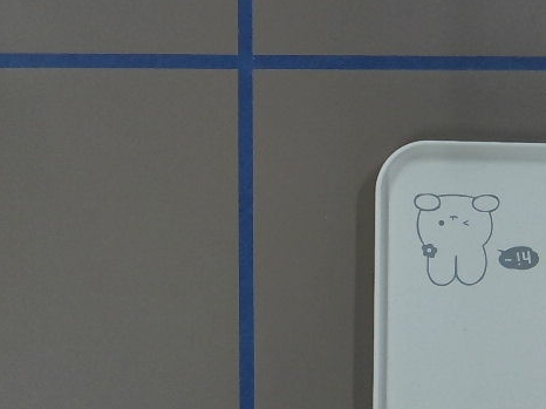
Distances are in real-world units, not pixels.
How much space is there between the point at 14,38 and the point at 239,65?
15.2 centimetres

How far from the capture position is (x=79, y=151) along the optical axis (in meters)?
0.369

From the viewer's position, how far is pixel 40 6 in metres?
0.367

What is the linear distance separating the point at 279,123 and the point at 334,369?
0.562 feet

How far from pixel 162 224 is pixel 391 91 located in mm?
182

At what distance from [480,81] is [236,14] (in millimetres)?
178

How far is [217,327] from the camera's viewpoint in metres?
0.372

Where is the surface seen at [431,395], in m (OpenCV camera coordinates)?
(0.108, 0.129, 0.373)

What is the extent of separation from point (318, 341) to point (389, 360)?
5.0 centimetres

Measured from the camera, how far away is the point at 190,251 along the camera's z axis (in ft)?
1.219

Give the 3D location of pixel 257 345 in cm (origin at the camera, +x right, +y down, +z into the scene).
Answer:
(-1.0, 9.4, 37.3)

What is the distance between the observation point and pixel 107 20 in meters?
0.368

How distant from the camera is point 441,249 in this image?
0.373 meters

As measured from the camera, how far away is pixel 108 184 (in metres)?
0.370

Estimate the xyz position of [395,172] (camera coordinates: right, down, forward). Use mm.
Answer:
(84, -22, 370)

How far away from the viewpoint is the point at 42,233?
369 mm

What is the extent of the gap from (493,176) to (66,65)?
302mm

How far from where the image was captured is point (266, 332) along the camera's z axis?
1.224 feet
